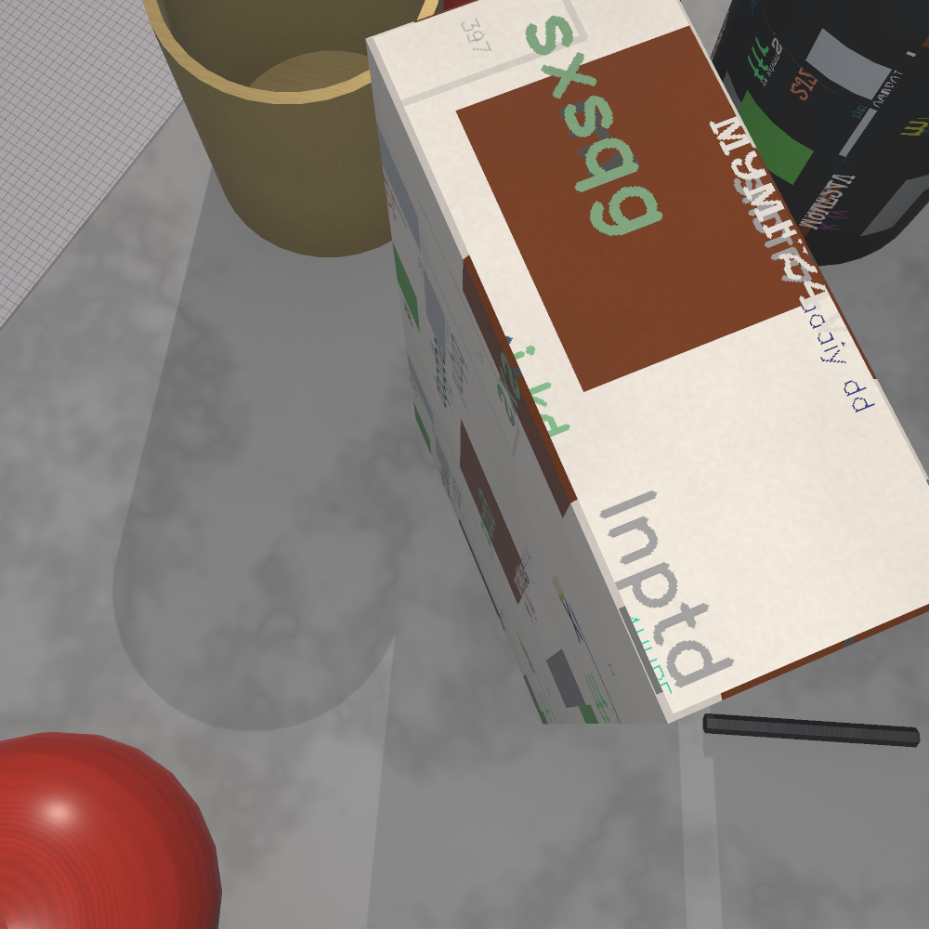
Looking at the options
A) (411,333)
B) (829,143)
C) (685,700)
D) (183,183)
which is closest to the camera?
(685,700)

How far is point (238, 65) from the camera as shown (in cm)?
31.6

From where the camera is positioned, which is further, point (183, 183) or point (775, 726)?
point (183, 183)

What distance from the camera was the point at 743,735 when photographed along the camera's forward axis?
287 millimetres

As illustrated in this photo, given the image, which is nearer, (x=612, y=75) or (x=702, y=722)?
(x=612, y=75)

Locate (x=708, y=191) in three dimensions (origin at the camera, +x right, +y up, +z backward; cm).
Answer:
(3.0, 3.3, -13.2)

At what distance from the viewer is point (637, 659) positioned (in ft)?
0.397

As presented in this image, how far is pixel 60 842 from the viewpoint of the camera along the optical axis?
22.0cm

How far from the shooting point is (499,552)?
0.225 meters

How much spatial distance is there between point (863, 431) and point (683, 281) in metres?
0.027

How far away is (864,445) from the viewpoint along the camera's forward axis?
4.92 inches

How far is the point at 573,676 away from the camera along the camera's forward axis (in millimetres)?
184

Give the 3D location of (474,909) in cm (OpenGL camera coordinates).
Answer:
(0.2, -11.4, -27.9)

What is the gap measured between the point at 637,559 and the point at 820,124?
0.169 m

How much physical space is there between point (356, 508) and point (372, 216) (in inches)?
3.18

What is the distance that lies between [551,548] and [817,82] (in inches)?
5.75

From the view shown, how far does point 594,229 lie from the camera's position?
13.1 centimetres
